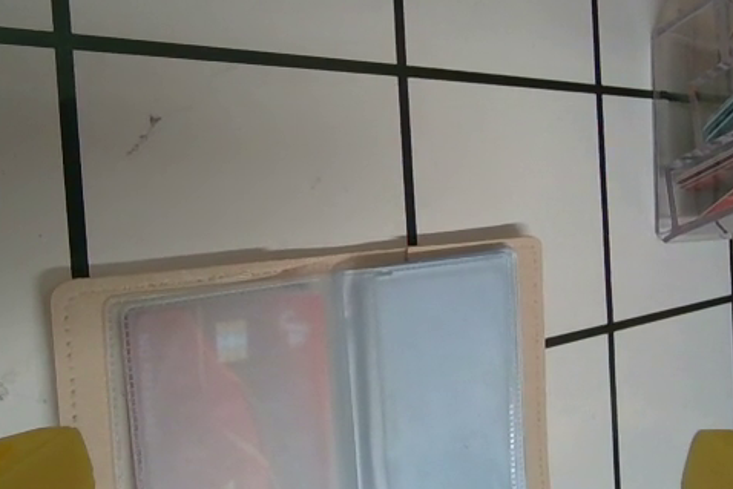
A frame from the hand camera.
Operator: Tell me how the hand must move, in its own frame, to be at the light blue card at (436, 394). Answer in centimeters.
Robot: Right 1.6 centimetres, down 6.0 centimetres, forward 8.3 centimetres.
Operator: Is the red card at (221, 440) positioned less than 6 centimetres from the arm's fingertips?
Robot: No.
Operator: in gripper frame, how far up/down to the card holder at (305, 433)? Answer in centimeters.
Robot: Down 5.4 centimetres.
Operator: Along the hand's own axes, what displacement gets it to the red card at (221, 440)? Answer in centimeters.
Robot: Left 4.3 centimetres, down 4.7 centimetres, forward 5.0 centimetres.
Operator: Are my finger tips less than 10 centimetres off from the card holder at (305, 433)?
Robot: Yes.
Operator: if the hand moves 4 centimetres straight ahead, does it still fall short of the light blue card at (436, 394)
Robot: Yes.
